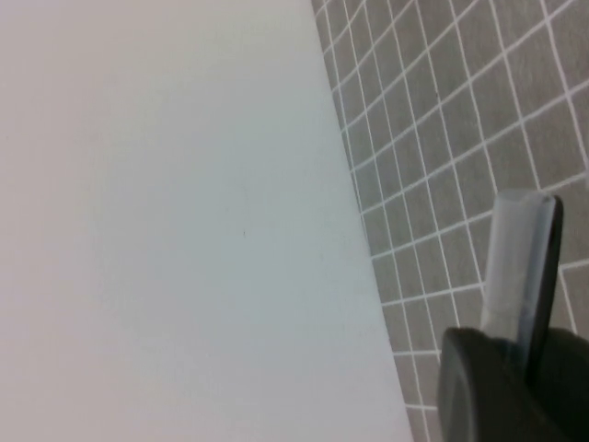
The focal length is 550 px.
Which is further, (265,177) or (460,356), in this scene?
(265,177)

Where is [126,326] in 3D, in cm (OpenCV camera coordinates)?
(-14.9, 8.9, 50.7)

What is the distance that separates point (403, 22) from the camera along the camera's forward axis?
1.742ft

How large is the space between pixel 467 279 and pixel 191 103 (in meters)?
0.328

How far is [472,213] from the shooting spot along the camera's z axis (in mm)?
456

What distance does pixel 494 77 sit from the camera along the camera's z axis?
1.390ft

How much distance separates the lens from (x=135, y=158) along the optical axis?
0.551m

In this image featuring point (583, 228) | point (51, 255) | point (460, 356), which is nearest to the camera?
point (460, 356)

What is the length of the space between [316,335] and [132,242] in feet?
0.676

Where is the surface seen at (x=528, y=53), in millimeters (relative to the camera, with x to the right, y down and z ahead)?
(164, -121, 388)

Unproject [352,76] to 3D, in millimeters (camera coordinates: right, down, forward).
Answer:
(69, -173, 633)

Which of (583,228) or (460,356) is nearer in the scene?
(460,356)

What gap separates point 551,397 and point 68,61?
0.552 m

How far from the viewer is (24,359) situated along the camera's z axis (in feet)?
1.548

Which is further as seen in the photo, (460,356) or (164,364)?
(164,364)

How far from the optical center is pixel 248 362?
1.768 feet

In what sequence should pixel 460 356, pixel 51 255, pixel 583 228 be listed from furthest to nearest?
1. pixel 51 255
2. pixel 583 228
3. pixel 460 356

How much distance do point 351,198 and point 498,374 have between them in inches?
21.56

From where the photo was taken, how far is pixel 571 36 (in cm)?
35.2

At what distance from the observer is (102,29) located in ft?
1.860

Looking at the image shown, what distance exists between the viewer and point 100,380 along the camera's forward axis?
488 mm

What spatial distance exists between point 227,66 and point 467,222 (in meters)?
0.313

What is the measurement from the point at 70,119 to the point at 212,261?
0.632ft
